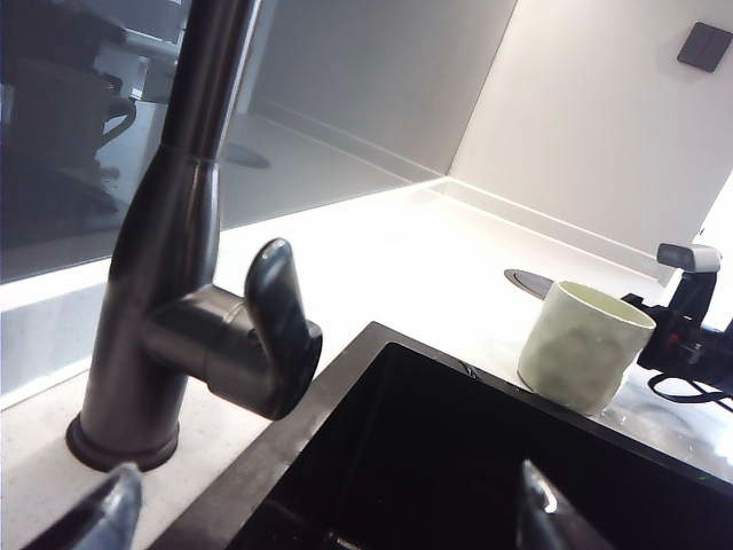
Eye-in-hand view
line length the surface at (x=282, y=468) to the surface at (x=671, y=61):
1259 mm
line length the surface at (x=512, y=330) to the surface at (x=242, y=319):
431 mm
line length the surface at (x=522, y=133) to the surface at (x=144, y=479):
1218 mm
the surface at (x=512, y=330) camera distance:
585 mm
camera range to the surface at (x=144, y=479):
234 mm
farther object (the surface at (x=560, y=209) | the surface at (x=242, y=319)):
the surface at (x=560, y=209)
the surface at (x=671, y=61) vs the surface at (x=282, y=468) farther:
the surface at (x=671, y=61)
